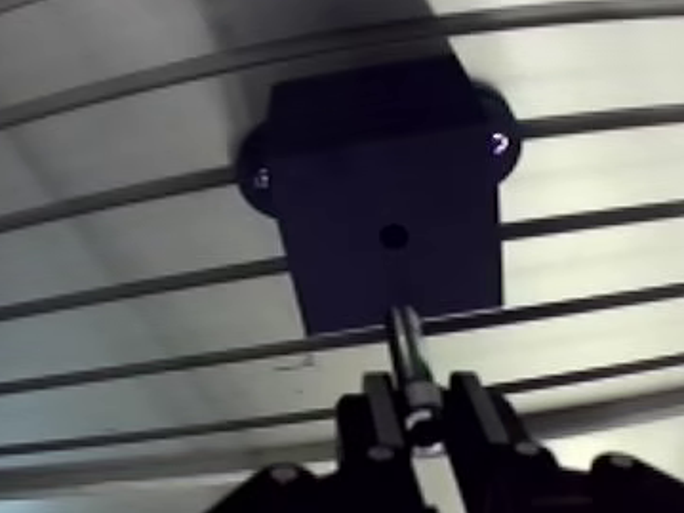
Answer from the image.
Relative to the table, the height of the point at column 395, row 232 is 65 millimetres.
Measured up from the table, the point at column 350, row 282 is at 71 millimetres.
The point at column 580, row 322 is 0 millimetres above the table.
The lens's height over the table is 277 millimetres.
